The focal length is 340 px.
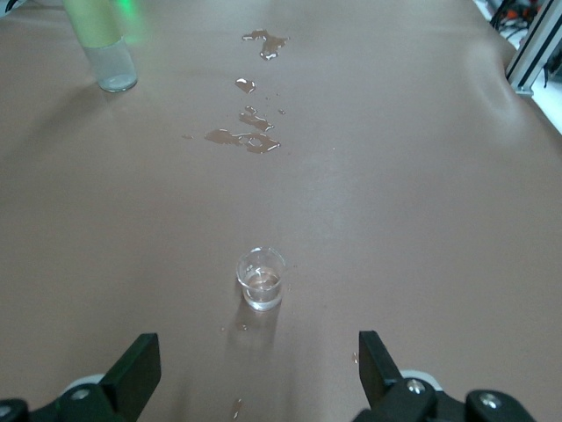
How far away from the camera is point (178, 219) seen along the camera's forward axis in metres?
0.457

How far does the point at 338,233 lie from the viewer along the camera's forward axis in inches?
17.52

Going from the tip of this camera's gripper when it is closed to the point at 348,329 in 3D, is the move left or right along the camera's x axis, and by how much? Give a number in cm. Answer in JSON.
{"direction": "right", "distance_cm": 8.2}

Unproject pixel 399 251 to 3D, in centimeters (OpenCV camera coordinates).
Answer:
(14.7, 4.9, 42.9)

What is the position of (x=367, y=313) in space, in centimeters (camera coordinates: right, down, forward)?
(9.4, 11.3, 37.9)

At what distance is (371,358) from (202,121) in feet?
1.753

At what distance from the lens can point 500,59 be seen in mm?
724

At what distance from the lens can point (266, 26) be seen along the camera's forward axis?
81.5 cm

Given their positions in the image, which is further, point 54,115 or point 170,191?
point 54,115

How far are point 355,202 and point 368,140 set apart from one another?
0.139 metres

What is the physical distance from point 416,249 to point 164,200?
346 millimetres

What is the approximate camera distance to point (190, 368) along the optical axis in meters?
0.341

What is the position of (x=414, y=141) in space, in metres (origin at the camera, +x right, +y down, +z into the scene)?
(0.216, -0.116, 0.558)

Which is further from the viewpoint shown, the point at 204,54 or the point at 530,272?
the point at 204,54

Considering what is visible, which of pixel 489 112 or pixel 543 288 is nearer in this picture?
pixel 543 288

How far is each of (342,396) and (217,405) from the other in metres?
0.120

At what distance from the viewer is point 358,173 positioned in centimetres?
51.2

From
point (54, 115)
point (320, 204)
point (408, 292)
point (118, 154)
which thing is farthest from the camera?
point (54, 115)

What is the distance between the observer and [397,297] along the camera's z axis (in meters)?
0.391

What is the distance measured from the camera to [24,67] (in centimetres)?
69.1

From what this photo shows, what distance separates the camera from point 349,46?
2.481ft

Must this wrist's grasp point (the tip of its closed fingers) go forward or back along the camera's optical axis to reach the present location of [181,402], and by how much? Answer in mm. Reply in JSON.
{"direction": "forward", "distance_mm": 159}

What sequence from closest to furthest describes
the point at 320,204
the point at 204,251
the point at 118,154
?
the point at 204,251 < the point at 320,204 < the point at 118,154

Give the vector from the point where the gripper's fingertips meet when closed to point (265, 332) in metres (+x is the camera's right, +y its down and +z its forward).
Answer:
(-0.008, 0.070, 0.201)

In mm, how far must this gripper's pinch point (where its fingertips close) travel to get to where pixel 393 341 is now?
247

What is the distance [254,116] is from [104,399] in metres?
0.546

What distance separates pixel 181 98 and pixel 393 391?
62.9 cm
